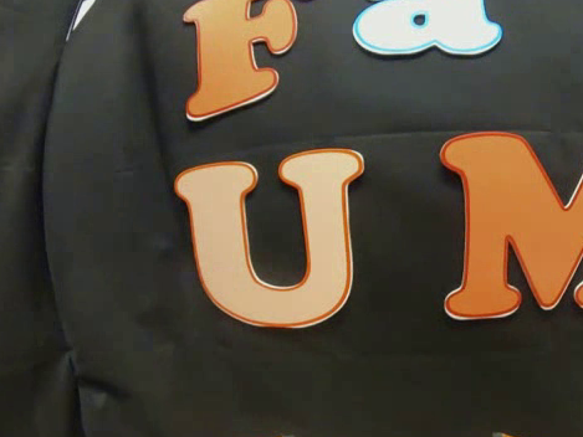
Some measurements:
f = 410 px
Please tell me the depth of the spot at [561, 230] as seen from the camera. Approx. 427mm.
Please tell me the depth of the spot at [281, 329] as seen from the camera. Approx. 557mm.
Please tell me the depth of the spot at [371, 30] as seen from the camera. Approx. 507mm.
